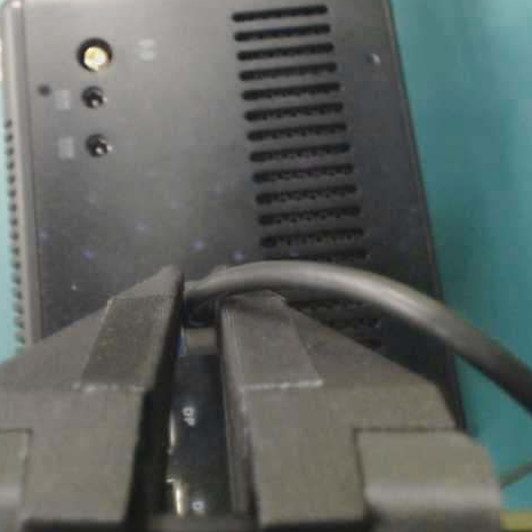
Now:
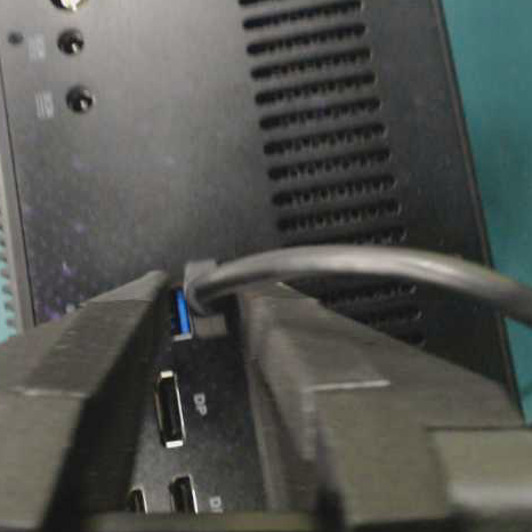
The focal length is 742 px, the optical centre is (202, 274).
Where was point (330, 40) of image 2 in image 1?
[314, 114]
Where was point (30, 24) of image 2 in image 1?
[58, 79]
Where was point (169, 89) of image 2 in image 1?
[176, 143]
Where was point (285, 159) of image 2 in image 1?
[273, 209]
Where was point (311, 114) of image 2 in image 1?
[295, 173]
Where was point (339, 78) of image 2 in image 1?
[320, 145]
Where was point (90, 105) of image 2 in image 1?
[106, 151]
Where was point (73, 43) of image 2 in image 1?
[94, 99]
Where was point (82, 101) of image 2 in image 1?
[99, 147]
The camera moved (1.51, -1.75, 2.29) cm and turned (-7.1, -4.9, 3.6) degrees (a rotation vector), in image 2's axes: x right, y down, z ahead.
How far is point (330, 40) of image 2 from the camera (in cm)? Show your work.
In image 1: (314, 114)
Lens distortion: small
With the camera's turn undone = (314, 114) rotated by (7.1, 4.9, -3.6) degrees = (371, 2)
Parallax in x = 371 - 330 = 41 px
Pixels from centre = 371 - 202 = 169 px
Depth = (focal length * move right - pixels from centre * move ahead) / parallax = (742 * 1.51 - 169 * 2.29) / 41 = (1120.42 - 387.01) / 41 = 733.41 / 41 = 17.9 cm
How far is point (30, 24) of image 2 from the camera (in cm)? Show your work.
In image 1: (58, 79)
Lens distortion: small
With the camera's turn undone = (58, 79) rotated by (7.1, 4.9, -3.6) degrees = (103, -12)
Parallax in x = 103 - 30 = 73 px
Pixels from centre = 103 - 202 = -99 px
Depth = (focal length * move right - pixels from centre * move ahead) / parallax = (742 * 1.51 - (-99) * 2.29) / 73 = (1120.42 - (-226.71)) / 73 = 1347.13 / 73 = 18.5 cm
